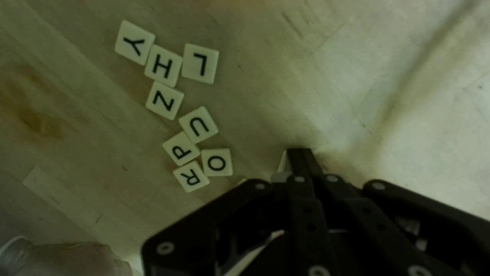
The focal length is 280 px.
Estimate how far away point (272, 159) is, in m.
0.179
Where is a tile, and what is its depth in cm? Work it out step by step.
Location: (135, 41)
Edges: (117, 35), (149, 50)
Size in pixels = sqrt((149 - 117)^2 + (50 - 35)^2) = 35 px
True size ≈ 1.9 cm
Distance = focal length * true size / size in pixels = 280 * 1.9 / 35 = 15.2 cm
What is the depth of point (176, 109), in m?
0.168
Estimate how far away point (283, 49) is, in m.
0.152
